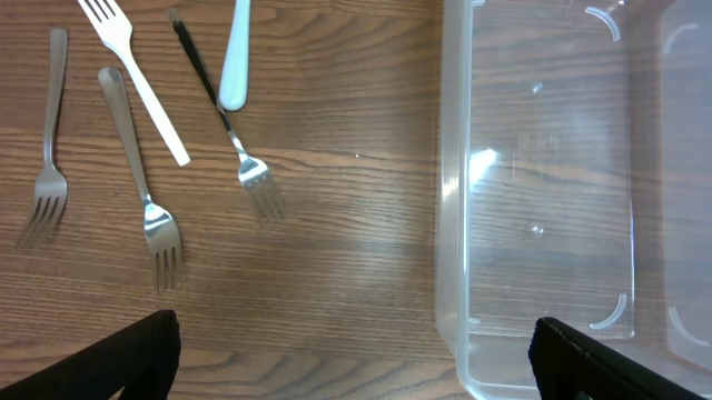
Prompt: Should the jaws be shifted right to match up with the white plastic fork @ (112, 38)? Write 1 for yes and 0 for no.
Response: 0

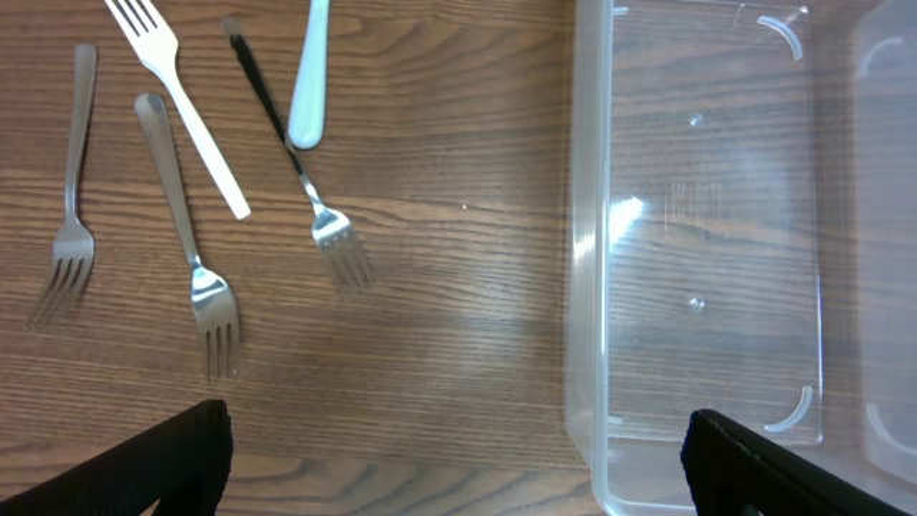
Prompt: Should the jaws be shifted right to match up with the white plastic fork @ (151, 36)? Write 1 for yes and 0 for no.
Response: 0

